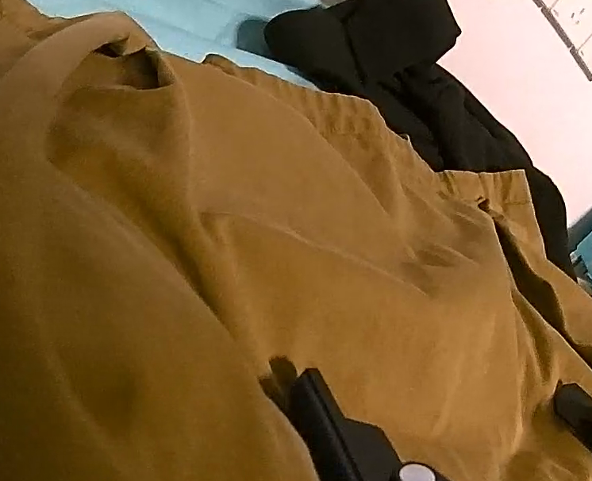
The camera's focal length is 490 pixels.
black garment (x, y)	(408, 63)
